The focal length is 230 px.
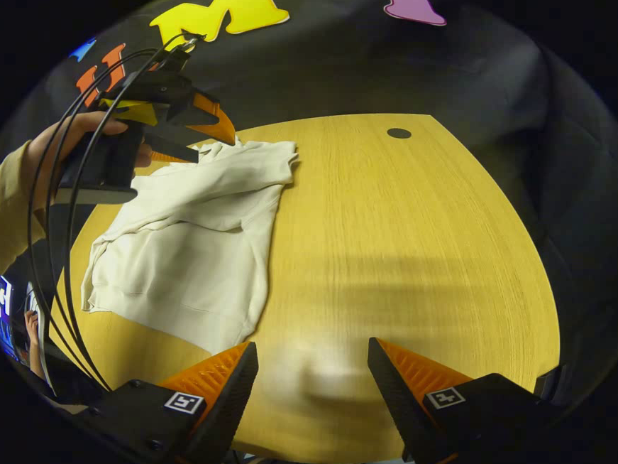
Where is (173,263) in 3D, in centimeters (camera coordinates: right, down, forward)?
(-19.8, 4.8, 28.8)

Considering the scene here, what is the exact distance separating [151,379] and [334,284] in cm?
29.4

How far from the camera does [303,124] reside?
547 millimetres

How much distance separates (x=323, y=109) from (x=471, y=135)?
0.450m

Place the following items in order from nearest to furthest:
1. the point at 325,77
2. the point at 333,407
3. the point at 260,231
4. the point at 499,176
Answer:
1. the point at 333,407
2. the point at 260,231
3. the point at 325,77
4. the point at 499,176

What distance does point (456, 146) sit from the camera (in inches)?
15.04

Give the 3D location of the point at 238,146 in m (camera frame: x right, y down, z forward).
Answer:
(-0.174, -0.242, 0.507)

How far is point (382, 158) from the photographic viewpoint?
0.386 metres

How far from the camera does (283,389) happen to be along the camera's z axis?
0.580 ft

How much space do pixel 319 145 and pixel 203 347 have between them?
1.500 feet

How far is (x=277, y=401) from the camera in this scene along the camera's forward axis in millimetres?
169

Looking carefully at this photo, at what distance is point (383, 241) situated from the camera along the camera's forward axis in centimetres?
26.9

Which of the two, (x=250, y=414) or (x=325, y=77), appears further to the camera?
(x=325, y=77)

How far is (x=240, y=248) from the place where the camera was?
0.955 feet

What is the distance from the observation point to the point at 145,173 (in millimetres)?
599

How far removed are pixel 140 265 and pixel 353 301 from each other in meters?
0.327

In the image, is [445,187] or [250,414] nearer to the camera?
[250,414]
